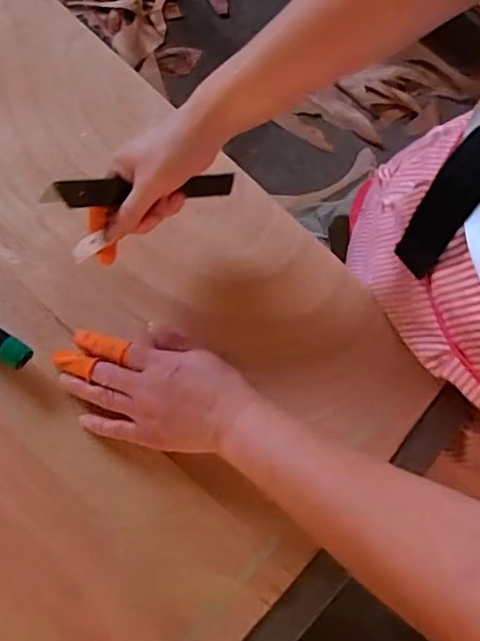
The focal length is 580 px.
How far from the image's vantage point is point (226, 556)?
47.4cm

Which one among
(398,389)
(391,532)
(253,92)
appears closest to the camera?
(391,532)

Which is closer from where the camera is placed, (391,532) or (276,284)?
(391,532)

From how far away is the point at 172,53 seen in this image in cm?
142.9

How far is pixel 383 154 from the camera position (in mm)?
1393

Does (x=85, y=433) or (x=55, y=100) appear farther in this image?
(x=55, y=100)

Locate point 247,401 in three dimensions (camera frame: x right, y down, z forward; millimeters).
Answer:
(4, 58, 444)

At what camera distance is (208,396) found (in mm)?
444

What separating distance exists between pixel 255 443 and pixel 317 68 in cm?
26.3

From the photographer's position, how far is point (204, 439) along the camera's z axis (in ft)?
1.48

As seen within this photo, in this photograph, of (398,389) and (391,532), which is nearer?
(391,532)

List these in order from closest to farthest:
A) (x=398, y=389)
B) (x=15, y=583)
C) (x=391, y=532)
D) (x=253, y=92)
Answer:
(x=391, y=532), (x=253, y=92), (x=15, y=583), (x=398, y=389)

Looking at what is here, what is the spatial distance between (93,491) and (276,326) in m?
0.20

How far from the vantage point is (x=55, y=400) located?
47.2cm

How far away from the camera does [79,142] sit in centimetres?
53.6

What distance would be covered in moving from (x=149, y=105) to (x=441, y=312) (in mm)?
335

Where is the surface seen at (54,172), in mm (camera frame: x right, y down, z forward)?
(-178, -142, 525)

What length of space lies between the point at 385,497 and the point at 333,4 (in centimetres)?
30.8

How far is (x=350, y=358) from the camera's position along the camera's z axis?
1.720 feet

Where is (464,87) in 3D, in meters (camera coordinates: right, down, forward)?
(0.534, -0.562, 1.381)

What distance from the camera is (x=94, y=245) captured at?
1.405 ft

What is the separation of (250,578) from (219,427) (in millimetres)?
124

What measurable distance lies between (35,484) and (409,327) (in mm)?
328
